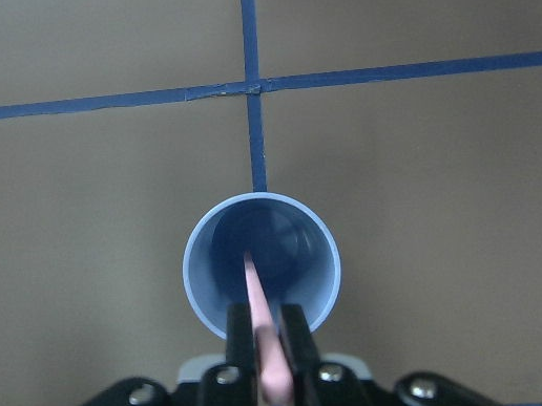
How much further along its pointing direction must the tool tip go to reach the level of the cup near 290,242 (m)? Reply in plain English.
It's 0.18 m.

Compute the lateral displacement of the cup near 290,242 from the center of the fingertips. Measure in m. Reply in plain English.
0.03 m to the right, roughly.

